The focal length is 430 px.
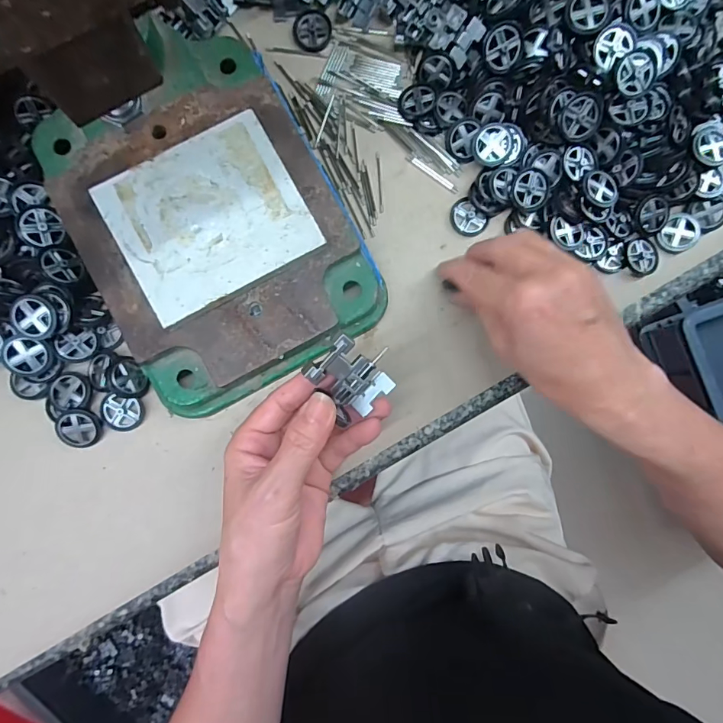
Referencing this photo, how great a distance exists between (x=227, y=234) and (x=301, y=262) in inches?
1.80

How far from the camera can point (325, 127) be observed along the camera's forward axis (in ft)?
1.023

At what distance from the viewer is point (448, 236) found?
0.313m

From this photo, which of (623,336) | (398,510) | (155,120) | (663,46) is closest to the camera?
(623,336)

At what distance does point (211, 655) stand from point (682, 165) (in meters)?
0.432

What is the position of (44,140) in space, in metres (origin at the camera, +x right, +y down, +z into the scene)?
(-0.204, -0.142, 0.273)

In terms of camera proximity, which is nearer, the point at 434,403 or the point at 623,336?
the point at 623,336

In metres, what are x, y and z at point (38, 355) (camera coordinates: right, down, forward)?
(-0.211, -0.004, 0.275)

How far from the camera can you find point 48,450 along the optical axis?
284 millimetres

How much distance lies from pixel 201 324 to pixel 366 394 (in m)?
0.108

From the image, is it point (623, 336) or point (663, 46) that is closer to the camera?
point (623, 336)

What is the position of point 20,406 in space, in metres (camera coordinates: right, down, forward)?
(-0.226, 0.030, 0.278)

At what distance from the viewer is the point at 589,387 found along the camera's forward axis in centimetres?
23.8

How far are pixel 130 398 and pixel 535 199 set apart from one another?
0.307m

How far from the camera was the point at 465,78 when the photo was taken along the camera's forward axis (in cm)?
31.4

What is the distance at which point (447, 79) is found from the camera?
307mm

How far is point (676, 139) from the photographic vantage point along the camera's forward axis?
0.304 metres

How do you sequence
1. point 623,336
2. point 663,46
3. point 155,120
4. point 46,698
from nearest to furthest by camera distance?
point 623,336, point 155,120, point 663,46, point 46,698

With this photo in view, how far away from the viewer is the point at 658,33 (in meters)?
0.294

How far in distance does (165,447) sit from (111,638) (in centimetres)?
88.3

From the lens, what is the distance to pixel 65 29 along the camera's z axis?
4.08 inches

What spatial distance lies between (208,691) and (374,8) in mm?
459

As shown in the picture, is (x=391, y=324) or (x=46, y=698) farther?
(x=46, y=698)
